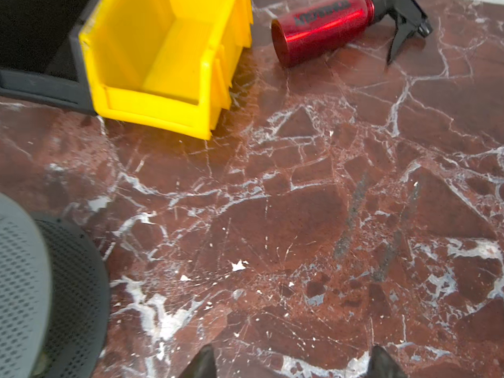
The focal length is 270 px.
- Are my finger tips less than 6 inches off from the spray bottle at column 319, row 24?
- No
